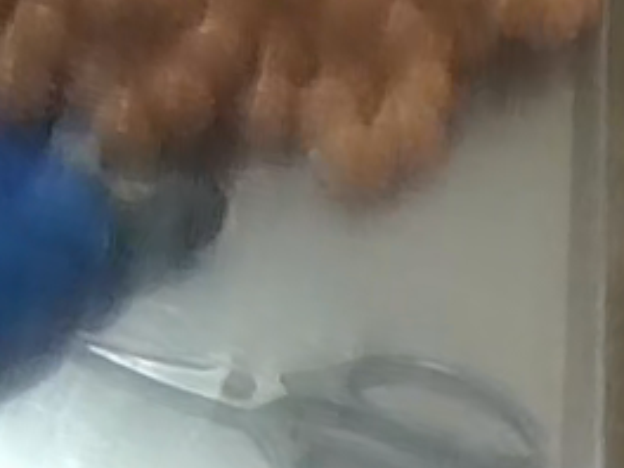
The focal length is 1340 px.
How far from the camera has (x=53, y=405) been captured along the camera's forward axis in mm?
548

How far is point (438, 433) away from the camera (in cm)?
55.2

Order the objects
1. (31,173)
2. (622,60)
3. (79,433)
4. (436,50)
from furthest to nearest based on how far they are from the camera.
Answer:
1. (622,60)
2. (436,50)
3. (31,173)
4. (79,433)

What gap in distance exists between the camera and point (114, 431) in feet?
1.773

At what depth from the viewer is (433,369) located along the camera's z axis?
57.8 centimetres

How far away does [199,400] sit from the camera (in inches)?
21.77

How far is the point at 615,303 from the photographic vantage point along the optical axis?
6.088ft

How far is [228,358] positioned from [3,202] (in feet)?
0.436

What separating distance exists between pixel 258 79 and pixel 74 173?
0.107 metres

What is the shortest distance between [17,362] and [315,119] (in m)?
0.206

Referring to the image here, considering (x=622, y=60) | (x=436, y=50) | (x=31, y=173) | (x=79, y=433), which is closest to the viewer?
(x=79, y=433)

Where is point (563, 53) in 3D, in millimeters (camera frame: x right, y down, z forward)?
(135, -97, 733)

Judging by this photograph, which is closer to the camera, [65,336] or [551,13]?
[65,336]

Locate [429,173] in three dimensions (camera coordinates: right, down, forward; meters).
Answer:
(0.059, -0.030, 0.682)

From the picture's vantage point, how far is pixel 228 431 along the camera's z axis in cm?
54.1

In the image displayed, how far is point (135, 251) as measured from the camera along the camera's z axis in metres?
0.603

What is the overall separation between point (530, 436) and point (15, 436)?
211 millimetres

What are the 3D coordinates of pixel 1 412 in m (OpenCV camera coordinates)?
(-0.128, 0.074, 0.547)

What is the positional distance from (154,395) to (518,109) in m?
0.274

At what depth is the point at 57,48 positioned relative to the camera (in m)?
0.671

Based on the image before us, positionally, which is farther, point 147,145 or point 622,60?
point 622,60

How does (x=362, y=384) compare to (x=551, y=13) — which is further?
(x=551, y=13)
